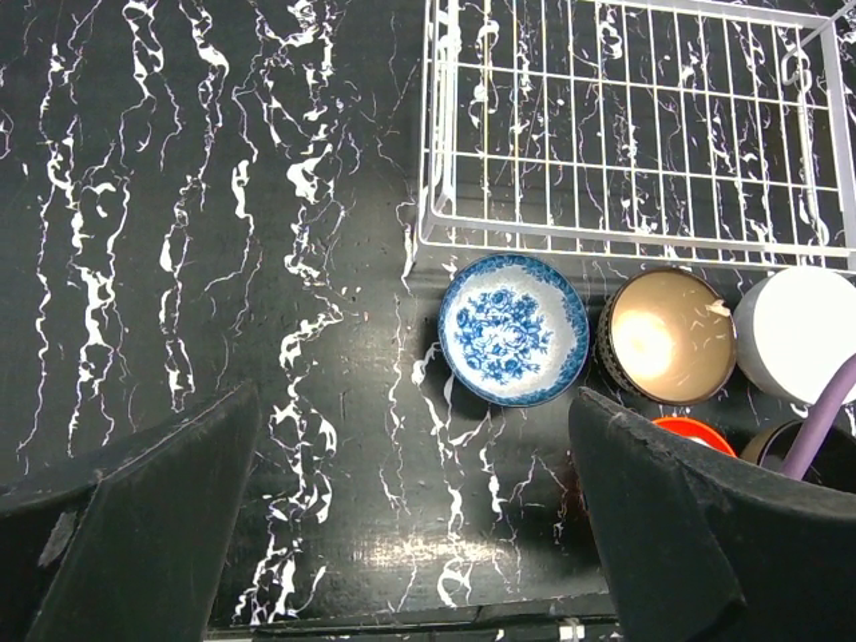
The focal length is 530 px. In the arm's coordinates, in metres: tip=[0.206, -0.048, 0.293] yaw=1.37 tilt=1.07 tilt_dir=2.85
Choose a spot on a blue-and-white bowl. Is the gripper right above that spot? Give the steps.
Blue-and-white bowl: at (512, 324)
Going straight down, the gripper lands at: (358, 414)
Offset right in the picture ≈ 0.126 m
Offset up in the picture ≈ 0.076 m
Picture right, in the arm's axes = (cos(yaw), sin(yaw)) = (cos(1.37), sin(1.37)) = (0.199, 0.980)
Picture up, in the arm's axes = (-sin(yaw), cos(yaw)) = (-0.980, 0.199)
Move = offset right * picture right + offset up * picture up = 0.126 * (0.199, 0.980) + 0.076 * (-0.980, 0.199) = (-0.049, 0.139) m
New position = tip + move = (0.206, -0.048) + (-0.049, 0.139) = (0.157, 0.091) m
Distance to move = sqrt((-0.049)^2 + 0.139^2) = 0.147 m
Lined up (within 0.02 m)? 0.147 >= 0.02, so no
